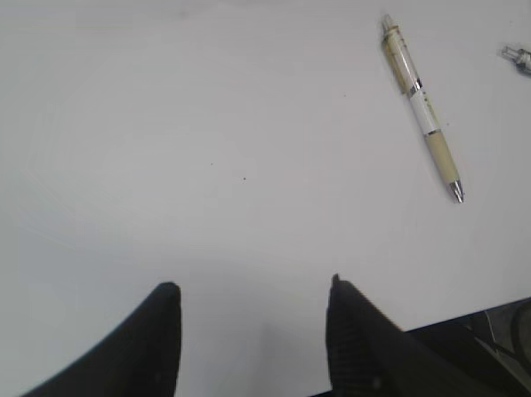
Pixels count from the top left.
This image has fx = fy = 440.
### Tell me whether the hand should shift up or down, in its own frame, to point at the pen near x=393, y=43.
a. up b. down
a

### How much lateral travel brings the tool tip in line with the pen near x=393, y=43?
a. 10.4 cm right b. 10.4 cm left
a

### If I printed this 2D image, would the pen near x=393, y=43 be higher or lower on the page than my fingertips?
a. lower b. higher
b

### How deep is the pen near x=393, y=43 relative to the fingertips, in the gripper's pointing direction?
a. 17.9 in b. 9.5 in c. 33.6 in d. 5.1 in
b

